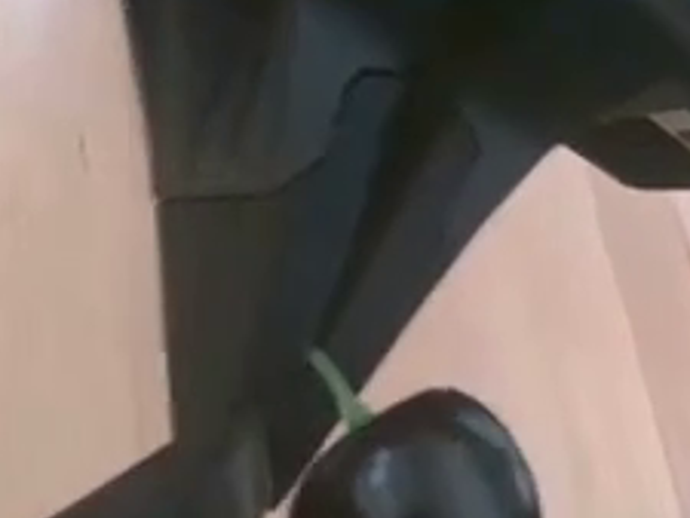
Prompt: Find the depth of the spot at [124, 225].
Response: Maybe 0.284 metres.

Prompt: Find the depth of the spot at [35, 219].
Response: Maybe 0.271 metres.

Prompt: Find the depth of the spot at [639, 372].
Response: Maybe 0.360 metres.

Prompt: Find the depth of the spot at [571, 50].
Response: Maybe 0.130 metres.

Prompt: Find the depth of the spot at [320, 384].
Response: Maybe 0.121 metres.

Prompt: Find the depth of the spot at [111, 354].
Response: Maybe 0.263 metres.

